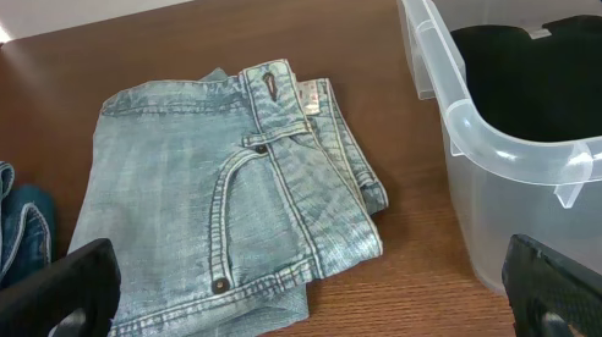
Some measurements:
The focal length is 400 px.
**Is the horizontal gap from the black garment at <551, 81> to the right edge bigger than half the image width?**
no

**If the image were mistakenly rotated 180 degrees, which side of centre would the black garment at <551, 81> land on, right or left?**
left

